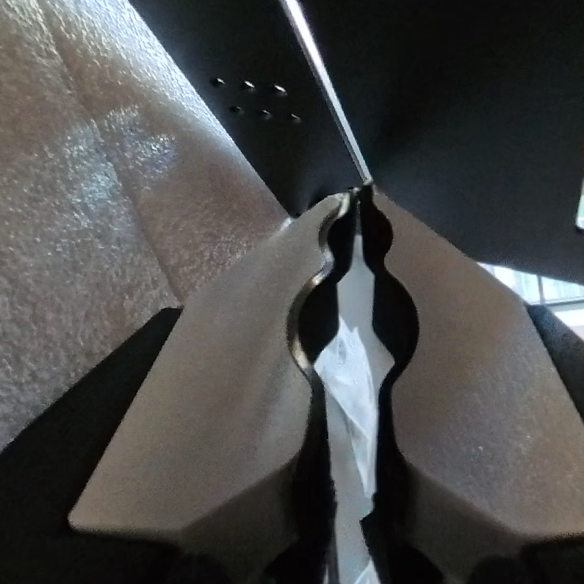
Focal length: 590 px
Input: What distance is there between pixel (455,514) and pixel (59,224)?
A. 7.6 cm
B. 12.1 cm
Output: A. 7.6 cm
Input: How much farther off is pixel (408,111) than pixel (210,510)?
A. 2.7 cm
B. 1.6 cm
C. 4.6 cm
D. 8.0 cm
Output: C. 4.6 cm
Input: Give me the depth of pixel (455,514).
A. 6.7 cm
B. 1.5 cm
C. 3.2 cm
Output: A. 6.7 cm
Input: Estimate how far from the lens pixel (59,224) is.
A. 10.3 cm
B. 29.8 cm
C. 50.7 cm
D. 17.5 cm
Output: A. 10.3 cm
